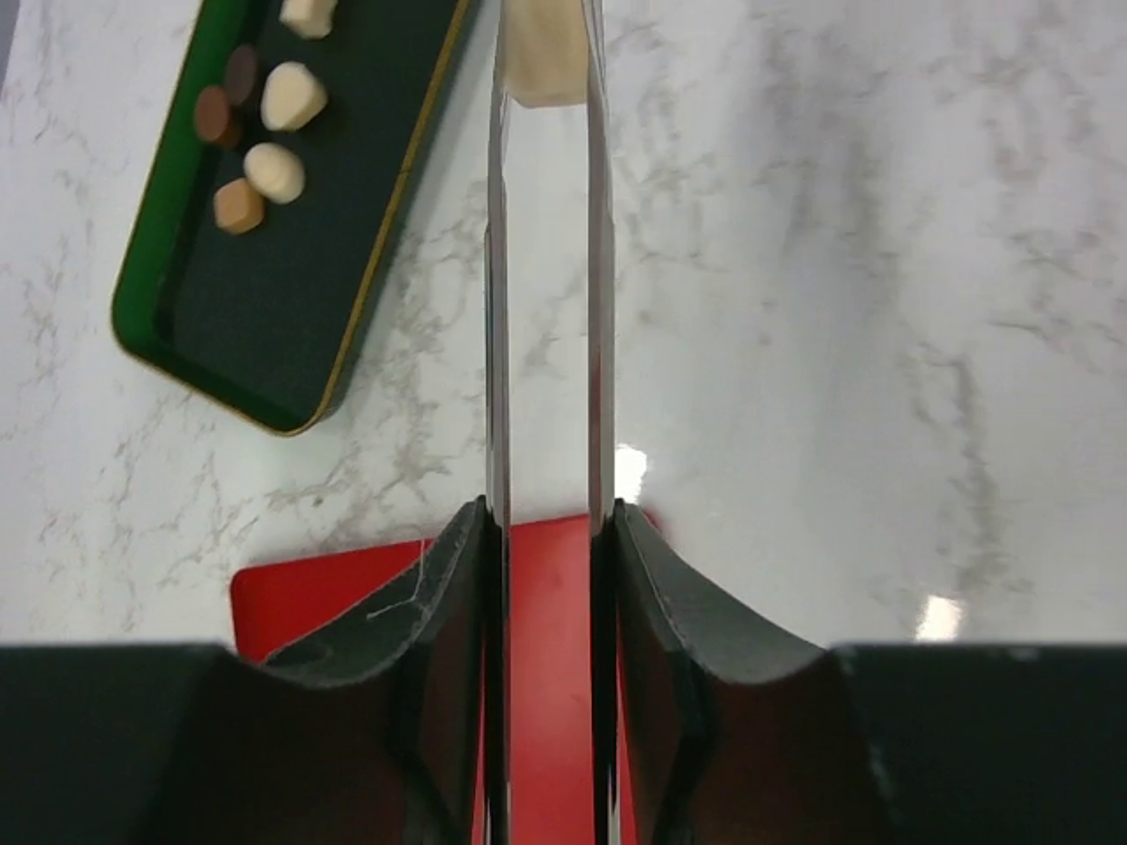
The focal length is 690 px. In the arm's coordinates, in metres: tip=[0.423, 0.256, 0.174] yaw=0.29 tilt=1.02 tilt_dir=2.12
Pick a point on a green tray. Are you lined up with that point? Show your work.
Green tray: pixel (252, 317)
Going straight down, the gripper lands at: (697, 504)
Error right in the image ≈ -0.252 m
Error up in the image ≈ 0.107 m
Image right, in the arm's axes = (cos(yaw), sin(yaw)) = (cos(0.29), sin(0.29)) = (0.958, 0.286)
Image up, in the arm's axes = (-sin(yaw), cos(yaw)) = (-0.286, 0.958)
Move = error right × image right + error up × image up = -0.252 × (0.958, 0.286) + 0.107 × (-0.286, 0.958) = (-0.272, 0.030) m
Goal = tip + move = (0.423, 0.256) + (-0.272, 0.030) = (0.151, 0.286) m
Distance to move = √((-0.272)² + 0.030²) = 0.274 m
Lined up (within 0.02 m)? 0.274 ≥ 0.02, so no
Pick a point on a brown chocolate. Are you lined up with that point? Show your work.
Brown chocolate: pixel (217, 122)
Going straight down, the gripper lands at: (697, 504)
Error right in the image ≈ -0.260 m
Error up in the image ≈ 0.215 m
Image right, in the arm's axes = (cos(yaw), sin(yaw)) = (cos(0.29), sin(0.29)) = (0.958, 0.286)
Image up, in the arm's axes = (-sin(yaw), cos(yaw)) = (-0.286, 0.958)
Move = error right × image right + error up × image up = -0.260 × (0.958, 0.286) + 0.215 × (-0.286, 0.958) = (-0.311, 0.132) m
Goal = tip + move = (0.423, 0.256) + (-0.311, 0.132) = (0.112, 0.388) m
Distance to move = √((-0.311)² + 0.132²) = 0.338 m
Lined up (within 0.02 m)? 0.338 ≥ 0.02, so no
